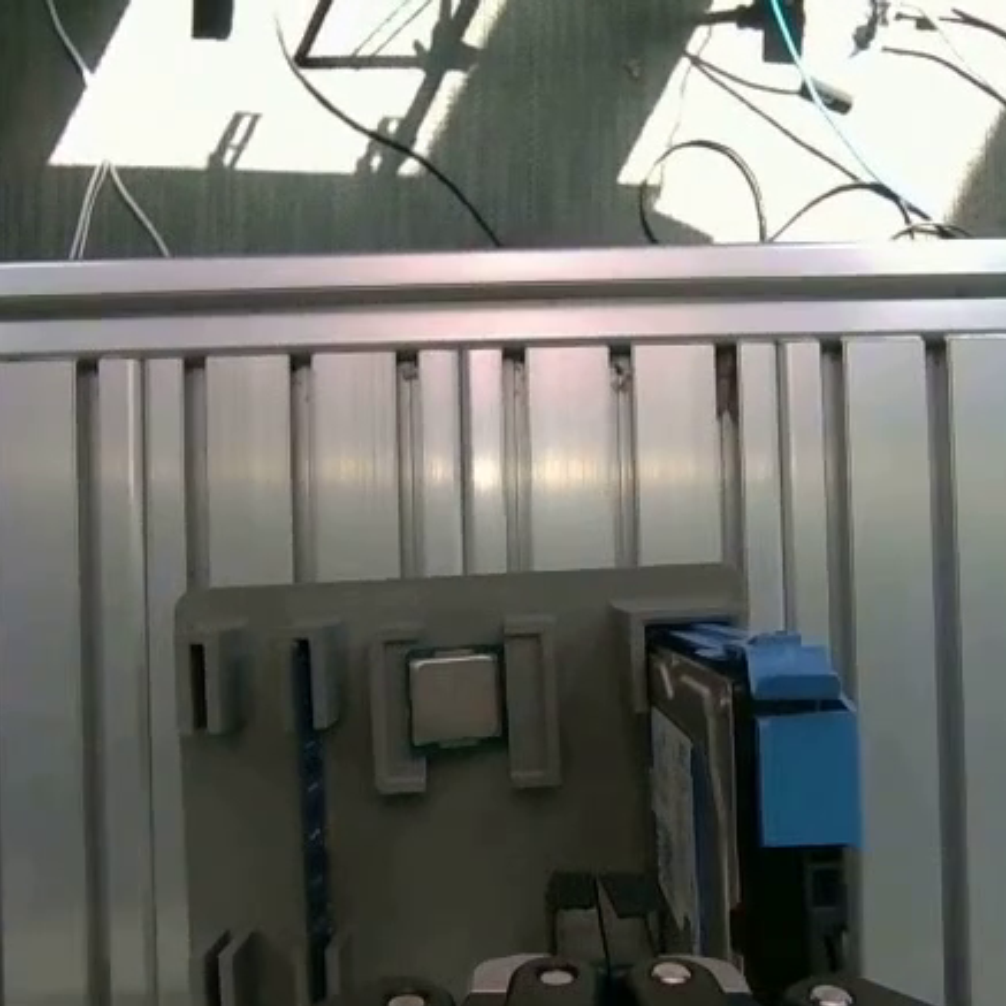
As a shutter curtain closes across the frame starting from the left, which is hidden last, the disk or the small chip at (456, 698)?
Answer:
the disk
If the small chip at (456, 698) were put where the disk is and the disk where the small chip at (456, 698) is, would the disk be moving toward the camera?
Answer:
no
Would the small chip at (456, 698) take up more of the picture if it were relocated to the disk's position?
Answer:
yes
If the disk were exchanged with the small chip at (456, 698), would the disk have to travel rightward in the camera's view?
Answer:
no
